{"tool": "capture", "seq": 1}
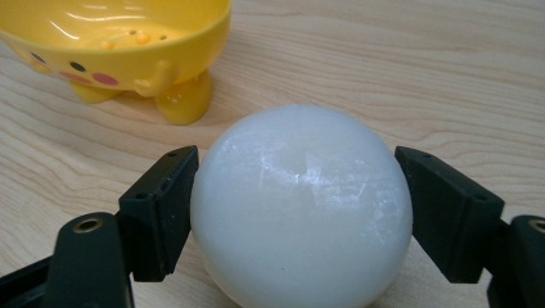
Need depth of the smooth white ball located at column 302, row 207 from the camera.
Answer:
7.1 centimeters.
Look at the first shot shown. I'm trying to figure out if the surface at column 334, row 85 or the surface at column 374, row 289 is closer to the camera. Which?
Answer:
The surface at column 374, row 289.
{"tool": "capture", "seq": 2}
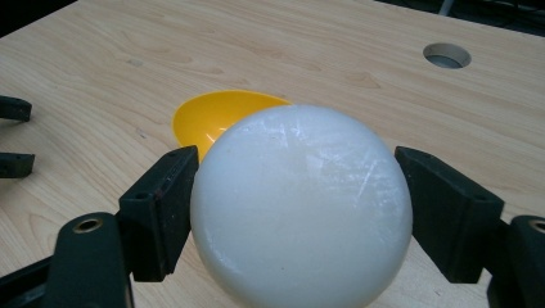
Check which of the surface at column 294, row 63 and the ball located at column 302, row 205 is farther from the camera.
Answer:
The surface at column 294, row 63.
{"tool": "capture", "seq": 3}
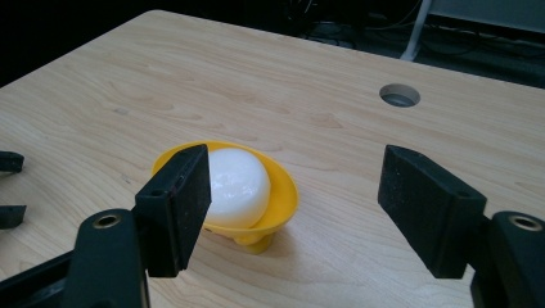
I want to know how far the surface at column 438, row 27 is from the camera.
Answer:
178.9 centimeters.
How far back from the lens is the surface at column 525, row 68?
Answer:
151.7 centimeters.
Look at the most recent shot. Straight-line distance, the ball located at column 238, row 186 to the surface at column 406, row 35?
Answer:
192.5 centimeters.
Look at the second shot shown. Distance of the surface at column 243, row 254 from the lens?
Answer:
7.2 centimeters.
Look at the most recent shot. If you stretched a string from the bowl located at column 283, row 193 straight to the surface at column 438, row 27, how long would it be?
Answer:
207.9 centimeters.
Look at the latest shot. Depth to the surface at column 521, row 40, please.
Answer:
166.1 centimeters.
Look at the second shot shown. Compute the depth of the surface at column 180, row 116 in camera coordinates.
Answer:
20.8 centimeters.
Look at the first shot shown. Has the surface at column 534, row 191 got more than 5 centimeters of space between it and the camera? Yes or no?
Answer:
Yes.
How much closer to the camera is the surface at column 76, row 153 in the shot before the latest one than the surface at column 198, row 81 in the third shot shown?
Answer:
14.8 centimeters.
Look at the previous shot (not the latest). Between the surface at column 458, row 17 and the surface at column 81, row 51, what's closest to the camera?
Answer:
The surface at column 81, row 51.
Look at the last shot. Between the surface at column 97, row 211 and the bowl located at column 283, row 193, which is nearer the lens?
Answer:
The bowl located at column 283, row 193.
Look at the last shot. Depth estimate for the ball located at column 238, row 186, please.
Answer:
20.4 centimeters.
